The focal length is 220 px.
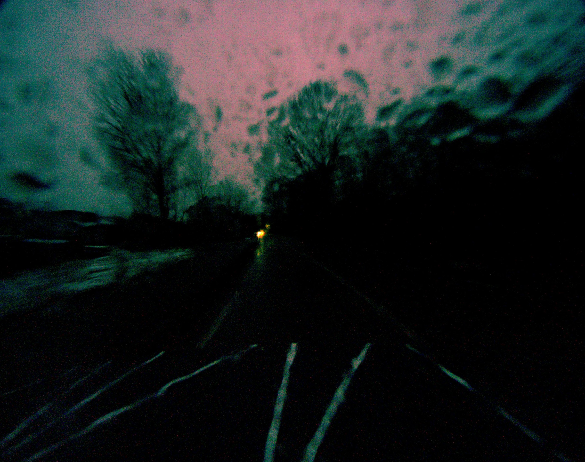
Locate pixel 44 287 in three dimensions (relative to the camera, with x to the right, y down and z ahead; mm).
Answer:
(-7055, 1556, 5915)

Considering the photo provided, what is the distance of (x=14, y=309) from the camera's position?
450cm

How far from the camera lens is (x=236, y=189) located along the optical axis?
137 feet

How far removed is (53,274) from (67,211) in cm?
6325

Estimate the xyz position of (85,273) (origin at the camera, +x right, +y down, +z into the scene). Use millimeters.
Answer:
(-7698, 1528, 7701)

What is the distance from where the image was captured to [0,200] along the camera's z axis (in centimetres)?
3113

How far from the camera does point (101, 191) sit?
1893 centimetres

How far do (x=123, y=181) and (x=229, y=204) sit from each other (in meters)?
28.0

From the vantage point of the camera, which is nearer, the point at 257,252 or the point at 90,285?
the point at 90,285

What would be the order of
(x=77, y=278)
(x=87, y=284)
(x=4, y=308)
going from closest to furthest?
(x=4, y=308), (x=87, y=284), (x=77, y=278)

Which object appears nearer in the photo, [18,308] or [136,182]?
[18,308]

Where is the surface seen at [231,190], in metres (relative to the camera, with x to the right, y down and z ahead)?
(-13.73, -8.00, 43.58)

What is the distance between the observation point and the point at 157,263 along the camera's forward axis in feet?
38.0

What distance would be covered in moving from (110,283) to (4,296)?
2007 mm

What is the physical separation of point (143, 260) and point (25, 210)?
43.2 metres

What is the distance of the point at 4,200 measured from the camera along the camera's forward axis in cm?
3155

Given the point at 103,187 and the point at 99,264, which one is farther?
the point at 103,187

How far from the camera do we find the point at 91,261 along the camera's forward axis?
391 inches

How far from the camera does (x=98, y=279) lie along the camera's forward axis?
7.32m

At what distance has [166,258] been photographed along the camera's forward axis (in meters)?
13.0

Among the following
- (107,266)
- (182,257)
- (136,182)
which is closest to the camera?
(107,266)

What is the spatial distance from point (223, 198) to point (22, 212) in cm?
3070

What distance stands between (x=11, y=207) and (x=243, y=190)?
108ft
